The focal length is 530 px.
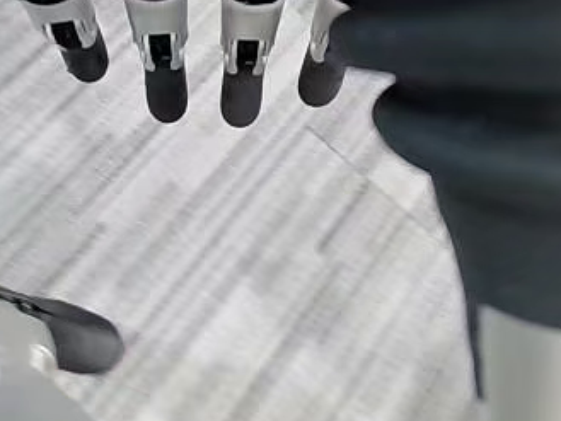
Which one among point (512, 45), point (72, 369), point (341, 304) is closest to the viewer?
point (512, 45)

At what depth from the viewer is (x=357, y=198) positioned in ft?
2.201

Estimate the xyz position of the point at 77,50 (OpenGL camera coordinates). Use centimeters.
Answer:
(-6.2, 4.9, -15.6)

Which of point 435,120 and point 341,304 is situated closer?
point 435,120

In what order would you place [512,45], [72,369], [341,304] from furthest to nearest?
[341,304], [72,369], [512,45]

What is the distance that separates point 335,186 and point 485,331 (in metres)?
0.554

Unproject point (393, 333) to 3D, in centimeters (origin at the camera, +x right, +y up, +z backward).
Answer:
(13.1, -14.6, -65.8)

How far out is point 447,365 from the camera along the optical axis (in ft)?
2.225

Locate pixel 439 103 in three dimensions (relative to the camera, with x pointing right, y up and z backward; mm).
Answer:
(21, 15, -76)

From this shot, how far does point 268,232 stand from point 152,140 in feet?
0.559

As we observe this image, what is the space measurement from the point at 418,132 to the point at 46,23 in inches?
4.25

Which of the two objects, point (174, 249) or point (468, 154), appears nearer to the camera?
point (468, 154)

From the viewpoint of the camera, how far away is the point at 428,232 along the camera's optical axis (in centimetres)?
70.0

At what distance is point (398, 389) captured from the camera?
64.9 cm

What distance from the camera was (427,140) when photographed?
3.09 inches

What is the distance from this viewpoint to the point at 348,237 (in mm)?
658

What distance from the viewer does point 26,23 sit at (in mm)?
556

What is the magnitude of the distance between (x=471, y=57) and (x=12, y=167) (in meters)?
0.554

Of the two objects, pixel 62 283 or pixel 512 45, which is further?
pixel 62 283

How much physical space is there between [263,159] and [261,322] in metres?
0.190

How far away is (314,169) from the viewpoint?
2.153ft

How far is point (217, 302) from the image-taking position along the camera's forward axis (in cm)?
58.7

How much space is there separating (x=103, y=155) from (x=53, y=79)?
10.0cm
